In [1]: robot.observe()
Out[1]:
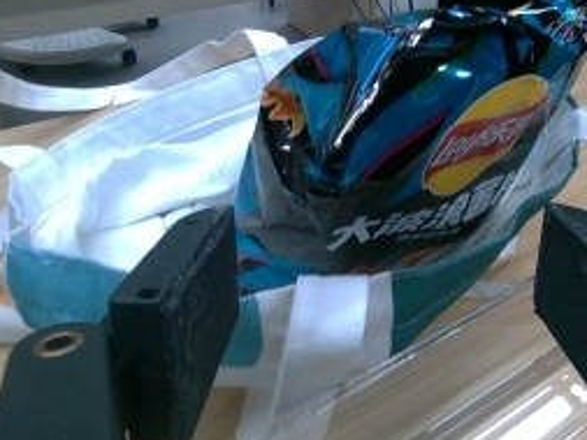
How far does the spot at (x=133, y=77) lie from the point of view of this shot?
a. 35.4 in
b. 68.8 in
b
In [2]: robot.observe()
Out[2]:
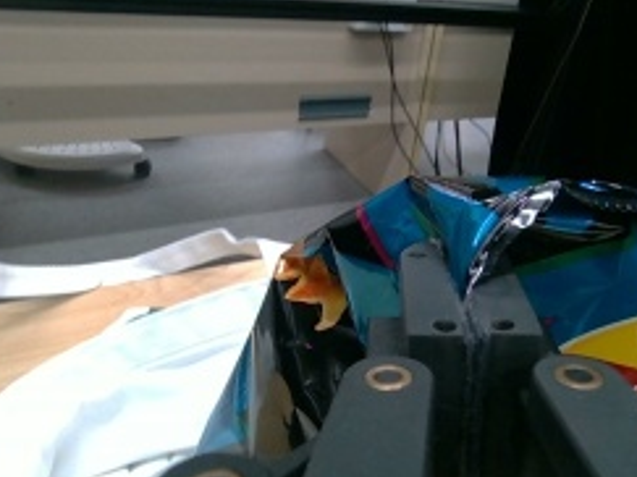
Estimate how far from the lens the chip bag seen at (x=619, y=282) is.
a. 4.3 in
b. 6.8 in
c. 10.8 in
a
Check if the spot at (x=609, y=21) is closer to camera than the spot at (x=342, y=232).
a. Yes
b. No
b
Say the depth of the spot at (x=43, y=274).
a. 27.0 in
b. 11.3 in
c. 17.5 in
c
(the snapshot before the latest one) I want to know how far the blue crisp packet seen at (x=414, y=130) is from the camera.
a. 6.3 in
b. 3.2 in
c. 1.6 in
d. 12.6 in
a
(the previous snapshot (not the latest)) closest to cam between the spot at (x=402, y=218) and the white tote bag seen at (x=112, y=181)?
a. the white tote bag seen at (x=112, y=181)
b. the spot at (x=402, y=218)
b
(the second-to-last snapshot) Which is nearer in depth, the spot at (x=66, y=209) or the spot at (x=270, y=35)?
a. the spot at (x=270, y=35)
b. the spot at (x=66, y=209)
b
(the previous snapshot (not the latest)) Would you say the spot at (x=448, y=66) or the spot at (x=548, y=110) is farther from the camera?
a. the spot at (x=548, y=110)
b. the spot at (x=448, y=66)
a
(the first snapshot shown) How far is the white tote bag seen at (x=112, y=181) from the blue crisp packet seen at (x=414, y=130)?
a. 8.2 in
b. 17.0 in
a
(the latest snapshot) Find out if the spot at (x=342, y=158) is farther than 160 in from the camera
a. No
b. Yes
a
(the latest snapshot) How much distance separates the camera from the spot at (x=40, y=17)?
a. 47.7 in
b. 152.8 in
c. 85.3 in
a
